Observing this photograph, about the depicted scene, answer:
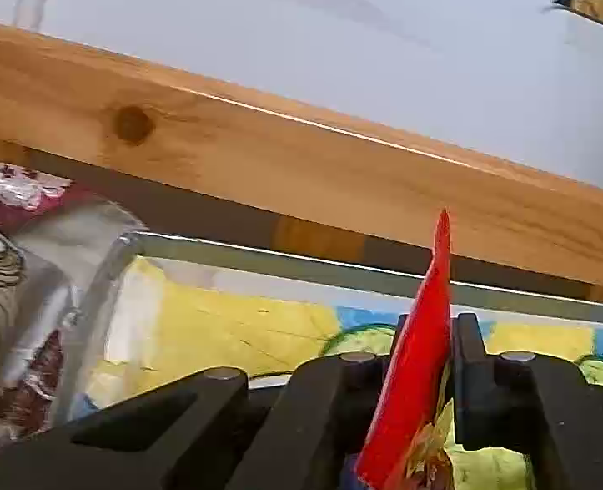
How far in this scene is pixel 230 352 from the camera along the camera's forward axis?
306 mm

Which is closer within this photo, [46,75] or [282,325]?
[46,75]

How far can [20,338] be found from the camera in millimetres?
262

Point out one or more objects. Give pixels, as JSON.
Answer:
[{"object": "red-edged clear plastic snack packet", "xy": [414, 390]}]

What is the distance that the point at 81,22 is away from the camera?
0.334m

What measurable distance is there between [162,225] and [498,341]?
0.628ft

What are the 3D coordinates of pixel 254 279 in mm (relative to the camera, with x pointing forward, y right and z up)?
(326, -25, -18)

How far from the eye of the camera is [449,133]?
0.365 metres

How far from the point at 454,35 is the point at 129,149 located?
0.192 meters

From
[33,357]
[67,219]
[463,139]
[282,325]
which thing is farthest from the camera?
[463,139]

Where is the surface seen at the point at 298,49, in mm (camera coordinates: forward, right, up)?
(343, -4, 110)

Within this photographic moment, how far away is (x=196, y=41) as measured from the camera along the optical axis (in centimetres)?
34.0

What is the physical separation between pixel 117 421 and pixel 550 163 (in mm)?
350

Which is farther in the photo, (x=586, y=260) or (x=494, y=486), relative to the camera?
(x=586, y=260)

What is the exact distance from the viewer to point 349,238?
32.3cm

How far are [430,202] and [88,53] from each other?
187 millimetres

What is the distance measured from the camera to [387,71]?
0.348 meters

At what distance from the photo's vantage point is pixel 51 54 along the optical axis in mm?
277
